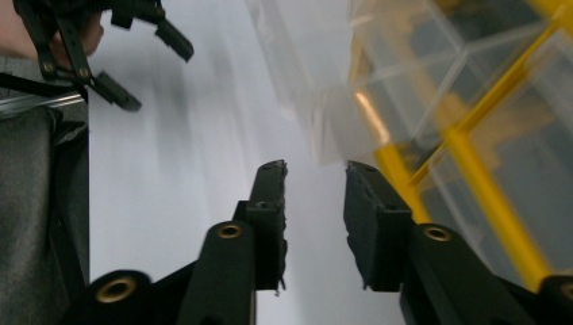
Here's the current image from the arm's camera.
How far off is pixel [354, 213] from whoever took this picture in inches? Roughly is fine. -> I'd say 4 in.
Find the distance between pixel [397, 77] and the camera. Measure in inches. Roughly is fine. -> That's 5 in.
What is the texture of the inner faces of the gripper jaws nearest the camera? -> They look rough and jagged along their edges.
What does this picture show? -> A black gripper's two jaws reach over a white surface toward clear plastic compartments with a yellow frame, with another black gripper at the upper left.
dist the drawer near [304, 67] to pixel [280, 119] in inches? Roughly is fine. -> Just about 3 in.
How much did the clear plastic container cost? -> Can't tell from the photo.
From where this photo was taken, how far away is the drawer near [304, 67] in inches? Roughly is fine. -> Close to 15 in.
